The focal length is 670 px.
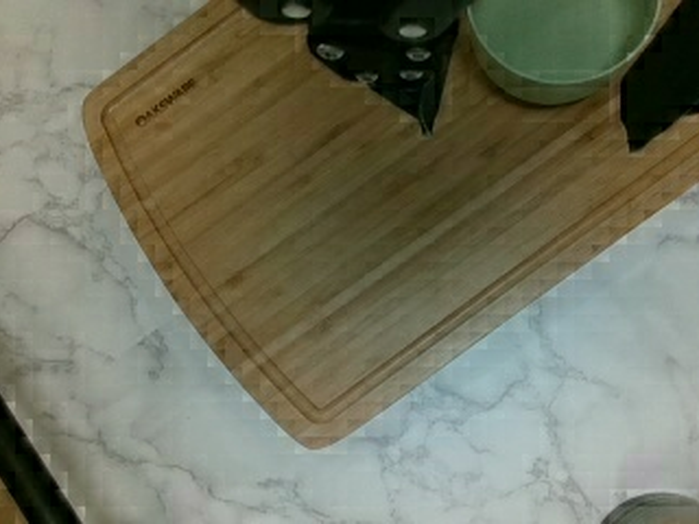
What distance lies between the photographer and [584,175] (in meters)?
0.431

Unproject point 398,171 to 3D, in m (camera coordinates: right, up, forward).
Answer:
(0.033, 0.061, 0.448)

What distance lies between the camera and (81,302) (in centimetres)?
48.4

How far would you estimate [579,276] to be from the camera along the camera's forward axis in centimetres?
43.5

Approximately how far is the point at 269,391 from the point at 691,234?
0.963 feet

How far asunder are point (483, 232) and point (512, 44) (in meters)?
0.121

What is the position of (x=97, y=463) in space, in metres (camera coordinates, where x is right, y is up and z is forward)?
(-0.169, -0.136, 0.472)

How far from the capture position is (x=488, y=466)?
1.422 ft

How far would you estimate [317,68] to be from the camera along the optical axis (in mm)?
463

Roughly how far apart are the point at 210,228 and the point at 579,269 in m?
0.247

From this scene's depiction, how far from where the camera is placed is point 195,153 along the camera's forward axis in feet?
1.536

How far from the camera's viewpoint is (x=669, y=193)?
424 mm

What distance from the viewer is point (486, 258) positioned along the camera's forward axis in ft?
1.428

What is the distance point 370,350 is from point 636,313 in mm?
175

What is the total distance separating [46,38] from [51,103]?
49 millimetres

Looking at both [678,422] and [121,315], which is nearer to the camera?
[678,422]

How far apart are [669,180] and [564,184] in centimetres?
6.7

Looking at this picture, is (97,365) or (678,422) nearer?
(678,422)

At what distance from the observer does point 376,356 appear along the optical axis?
1.433ft

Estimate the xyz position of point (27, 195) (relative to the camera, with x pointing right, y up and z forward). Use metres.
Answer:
(-0.227, 0.047, 0.497)
